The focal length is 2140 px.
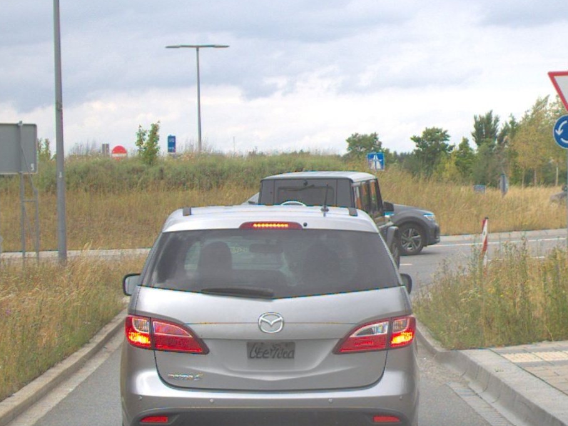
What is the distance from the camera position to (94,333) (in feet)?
77.7

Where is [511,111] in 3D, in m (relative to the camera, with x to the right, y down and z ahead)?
(3.99, -1.78, 37.66)

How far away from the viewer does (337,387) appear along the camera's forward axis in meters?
11.8

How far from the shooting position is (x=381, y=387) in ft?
38.8

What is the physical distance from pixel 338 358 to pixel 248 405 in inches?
22.4

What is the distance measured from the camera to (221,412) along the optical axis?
38.6 ft

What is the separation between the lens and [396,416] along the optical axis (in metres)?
11.7

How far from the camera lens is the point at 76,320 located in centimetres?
2253

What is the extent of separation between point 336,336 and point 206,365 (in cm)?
74

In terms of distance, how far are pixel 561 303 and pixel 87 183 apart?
3264 cm

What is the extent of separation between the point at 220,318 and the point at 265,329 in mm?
260

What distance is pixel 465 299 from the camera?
84.0ft

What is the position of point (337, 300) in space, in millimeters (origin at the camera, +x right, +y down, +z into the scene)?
(295, 479, 11765)

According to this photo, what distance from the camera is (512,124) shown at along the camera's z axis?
123 feet

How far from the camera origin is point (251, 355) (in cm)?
1186

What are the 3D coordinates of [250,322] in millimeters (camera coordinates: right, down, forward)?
(-185, 597, 11774)

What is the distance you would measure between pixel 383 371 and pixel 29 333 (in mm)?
10225

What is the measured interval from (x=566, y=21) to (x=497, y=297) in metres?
13.8
